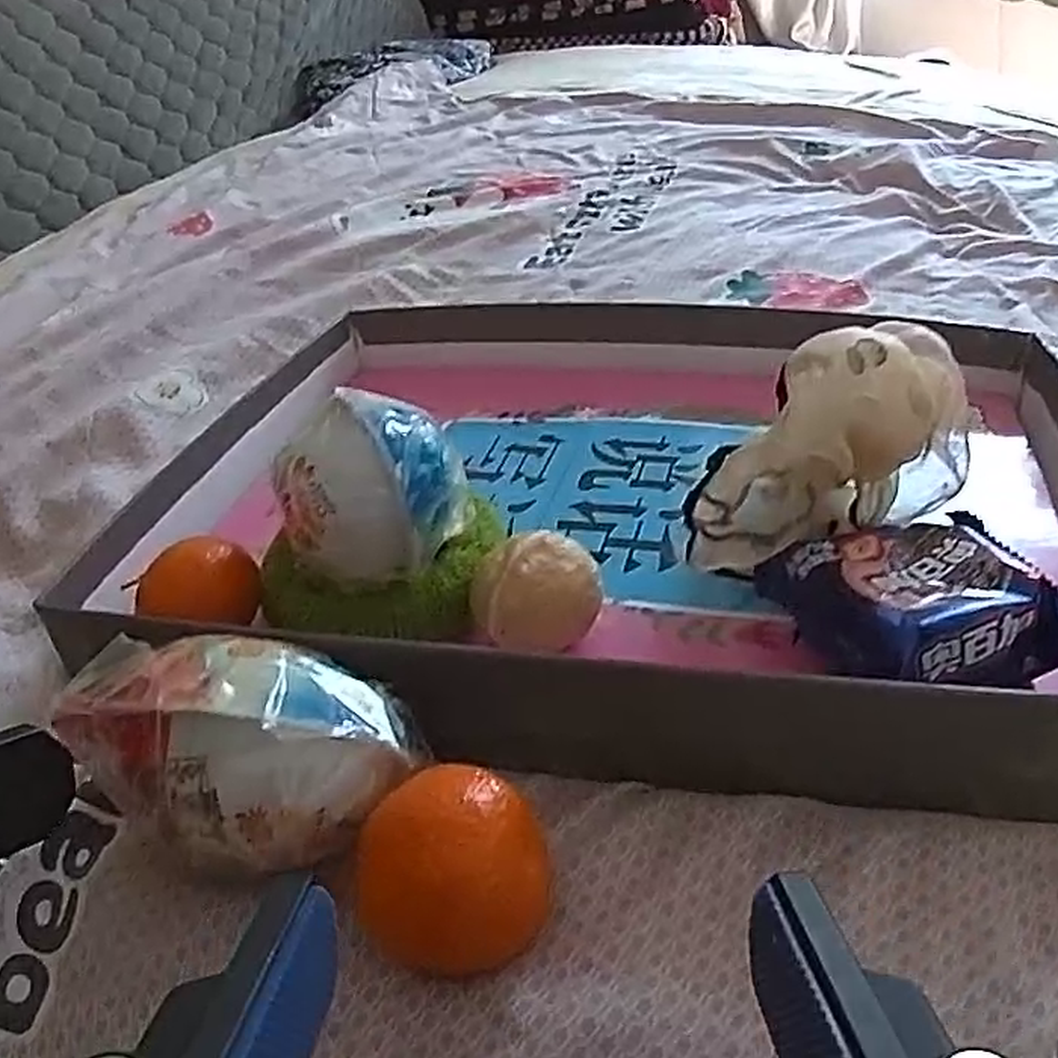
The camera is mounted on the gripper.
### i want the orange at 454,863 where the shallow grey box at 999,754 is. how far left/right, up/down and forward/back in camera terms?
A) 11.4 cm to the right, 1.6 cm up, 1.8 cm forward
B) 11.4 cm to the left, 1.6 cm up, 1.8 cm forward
A) 11.4 cm to the right, 1.6 cm up, 1.8 cm forward

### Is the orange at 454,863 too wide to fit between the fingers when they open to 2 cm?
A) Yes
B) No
A) Yes

